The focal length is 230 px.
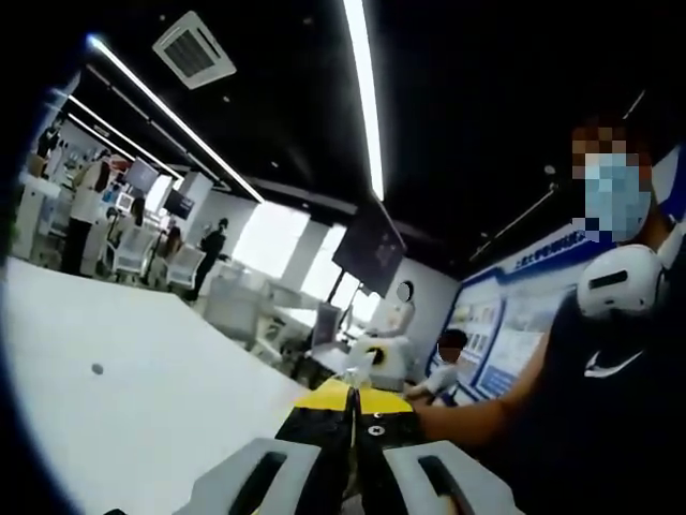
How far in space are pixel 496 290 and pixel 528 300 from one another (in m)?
0.945

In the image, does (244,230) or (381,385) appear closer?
(381,385)

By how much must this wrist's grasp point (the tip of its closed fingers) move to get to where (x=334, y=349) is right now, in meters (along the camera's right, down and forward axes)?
(-0.106, 0.336, 1.097)

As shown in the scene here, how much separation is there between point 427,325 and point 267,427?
4.367 m

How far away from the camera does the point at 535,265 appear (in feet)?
5.955

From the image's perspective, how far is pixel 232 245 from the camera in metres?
5.027

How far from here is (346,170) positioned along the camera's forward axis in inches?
121.95

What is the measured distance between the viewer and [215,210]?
5.185 meters

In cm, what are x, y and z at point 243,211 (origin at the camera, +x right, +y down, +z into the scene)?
(-285.8, -174.7, 518.5)

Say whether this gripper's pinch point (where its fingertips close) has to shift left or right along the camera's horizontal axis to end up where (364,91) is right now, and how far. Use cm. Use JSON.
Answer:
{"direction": "right", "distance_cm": 7.7}

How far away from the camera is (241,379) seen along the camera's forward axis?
646 mm

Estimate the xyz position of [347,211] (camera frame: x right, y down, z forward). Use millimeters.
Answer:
(-130, -1301, 4244)

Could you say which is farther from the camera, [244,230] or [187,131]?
[244,230]

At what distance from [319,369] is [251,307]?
893 millimetres

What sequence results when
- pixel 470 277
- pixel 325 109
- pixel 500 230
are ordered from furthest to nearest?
pixel 470 277 > pixel 500 230 > pixel 325 109

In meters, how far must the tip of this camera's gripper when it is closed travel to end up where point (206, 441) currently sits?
0.455

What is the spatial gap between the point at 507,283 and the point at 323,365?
252.9 cm

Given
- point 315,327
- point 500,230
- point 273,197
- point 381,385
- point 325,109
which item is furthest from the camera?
point 273,197

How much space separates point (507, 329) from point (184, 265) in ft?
12.477

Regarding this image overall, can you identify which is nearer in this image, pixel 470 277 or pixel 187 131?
pixel 187 131

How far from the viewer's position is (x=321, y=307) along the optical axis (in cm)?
100.0

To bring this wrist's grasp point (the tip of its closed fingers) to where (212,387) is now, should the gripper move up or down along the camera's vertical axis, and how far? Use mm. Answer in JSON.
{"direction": "down", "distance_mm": 261}

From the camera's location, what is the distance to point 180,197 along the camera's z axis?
2519mm

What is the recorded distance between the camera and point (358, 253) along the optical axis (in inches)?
38.51

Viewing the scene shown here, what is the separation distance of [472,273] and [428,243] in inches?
44.87

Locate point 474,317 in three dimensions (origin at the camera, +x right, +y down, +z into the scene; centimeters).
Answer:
(178.3, 55.7, 302.2)

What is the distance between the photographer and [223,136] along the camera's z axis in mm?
2926
